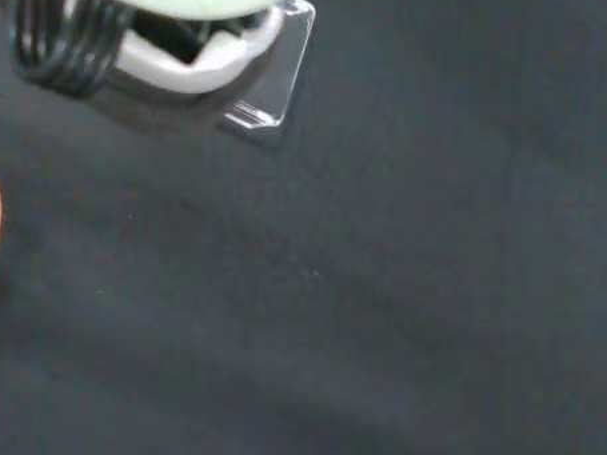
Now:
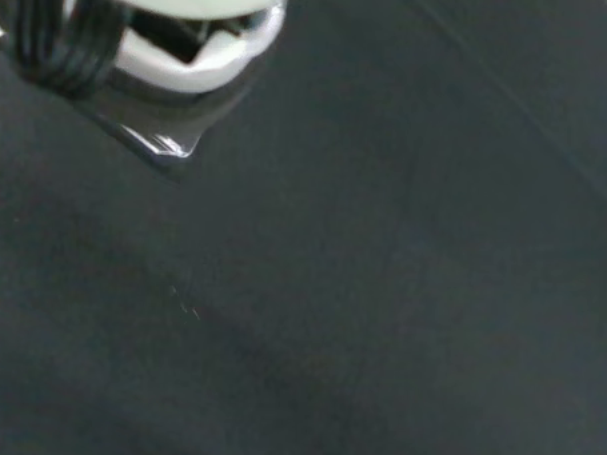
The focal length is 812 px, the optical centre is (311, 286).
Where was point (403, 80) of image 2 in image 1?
[488, 7]
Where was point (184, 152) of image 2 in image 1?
[276, 121]
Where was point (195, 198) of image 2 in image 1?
[295, 164]
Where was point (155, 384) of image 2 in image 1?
[291, 350]
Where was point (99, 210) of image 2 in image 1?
[204, 193]
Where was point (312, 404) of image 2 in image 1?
[456, 347]
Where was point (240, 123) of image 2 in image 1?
[327, 83]
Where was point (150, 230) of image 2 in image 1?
[256, 203]
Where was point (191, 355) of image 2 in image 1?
[321, 317]
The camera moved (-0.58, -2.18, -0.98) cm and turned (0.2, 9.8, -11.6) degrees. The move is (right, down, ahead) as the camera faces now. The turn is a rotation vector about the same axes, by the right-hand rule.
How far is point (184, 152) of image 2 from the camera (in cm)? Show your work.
Match in image 1: (276, 121)
Lens distortion: small
Corrected for the turn = (276, 121) rotated by (-0.2, -9.8, 11.6) degrees = (170, 103)
Disparity in y = 103 - 152 = -49 px
Pixels from centre = 103 - 286 = -183 px
Depth = (focal length * move down - pixels from centre * move ahead) / disparity = (812 * (-2.18) - (-183) * (-0.98)) / (-49) = (-1770.16 - 179.34) / (-49) = -1949.5 / (-49) = 39.8 cm
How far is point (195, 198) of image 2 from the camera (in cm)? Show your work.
Match in image 1: (295, 164)
Lens distortion: small
Corrected for the turn = (295, 164) rotated by (-0.2, -9.8, 11.6) degrees = (180, 150)
Disparity in y = 150 - 198 = -48 px
Pixels from centre = 150 - 286 = -136 px
Depth = (focal length * move down - pixels from centre * move ahead) / disparity = (812 * (-2.18) - (-136) * (-0.98)) / (-48) = (-1770.16 - 133.28) / (-48) = -1903.44 / (-48) = 39.7 cm
